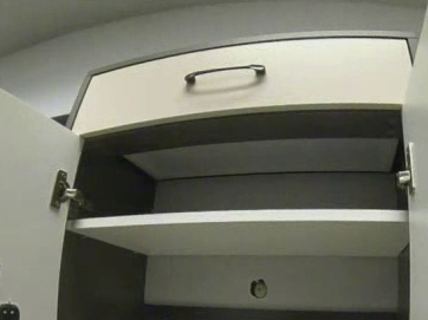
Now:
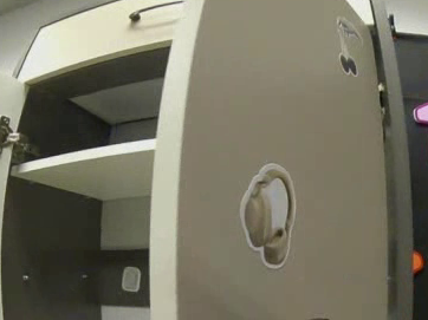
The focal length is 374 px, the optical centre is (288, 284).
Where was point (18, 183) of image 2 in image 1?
[74, 238]
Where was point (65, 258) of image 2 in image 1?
[113, 310]
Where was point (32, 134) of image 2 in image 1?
[86, 189]
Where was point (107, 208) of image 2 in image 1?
[151, 263]
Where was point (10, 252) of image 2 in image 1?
[64, 303]
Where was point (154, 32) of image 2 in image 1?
[213, 98]
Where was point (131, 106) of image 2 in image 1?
[179, 165]
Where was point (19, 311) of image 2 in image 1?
out of view
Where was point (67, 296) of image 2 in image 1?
out of view
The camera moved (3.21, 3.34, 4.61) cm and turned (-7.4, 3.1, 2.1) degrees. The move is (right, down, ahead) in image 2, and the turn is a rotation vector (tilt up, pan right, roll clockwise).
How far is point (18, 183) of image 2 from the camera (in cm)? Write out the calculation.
Same point in image 1: (74, 238)
Lens distortion: too large to triangulate
Depth by eye ≈ 40.5 cm
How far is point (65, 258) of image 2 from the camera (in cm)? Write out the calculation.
Same point in image 1: (113, 310)
Lens distortion: too large to triangulate
Depth by eye ≈ 52.9 cm
